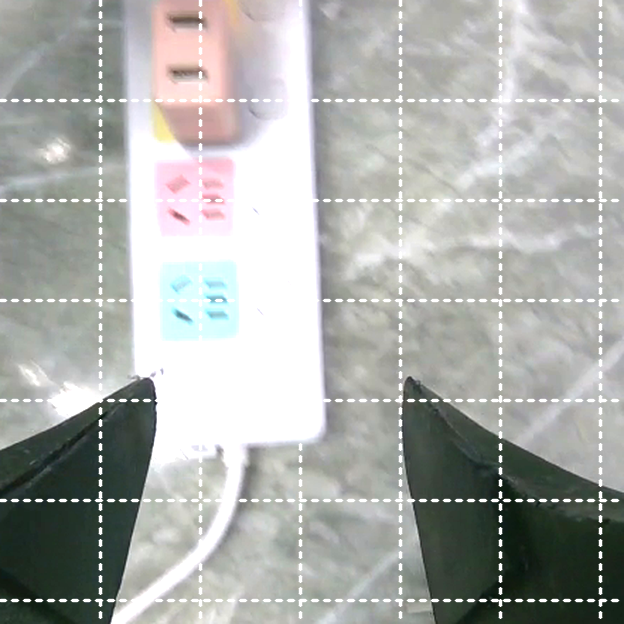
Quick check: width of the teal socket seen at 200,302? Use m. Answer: I'd put it at 0.033 m.
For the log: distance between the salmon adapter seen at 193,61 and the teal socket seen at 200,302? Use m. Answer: About 0.091 m apart.
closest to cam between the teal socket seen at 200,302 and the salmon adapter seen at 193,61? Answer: Looks like the salmon adapter.
